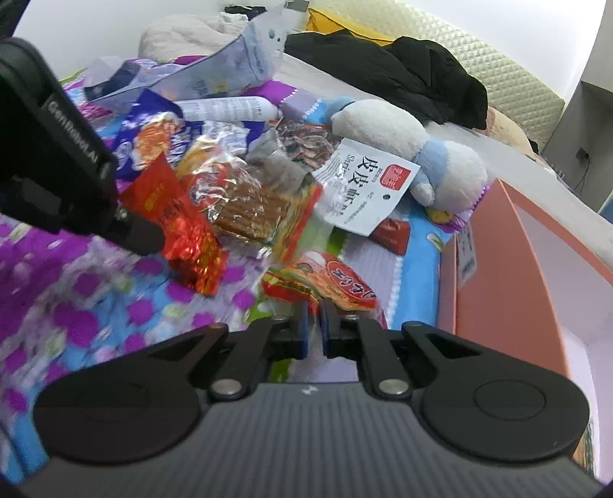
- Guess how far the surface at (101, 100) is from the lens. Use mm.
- Approx. 260 mm.
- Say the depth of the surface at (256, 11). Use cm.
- Approx. 141.3 cm.
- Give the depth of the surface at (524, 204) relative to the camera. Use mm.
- Approx. 245 mm.
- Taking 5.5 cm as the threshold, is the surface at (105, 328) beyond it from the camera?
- Yep.
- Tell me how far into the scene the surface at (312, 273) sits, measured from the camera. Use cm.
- Approx. 14.3 cm.
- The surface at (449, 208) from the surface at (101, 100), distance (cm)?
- Approx. 48.0 cm.
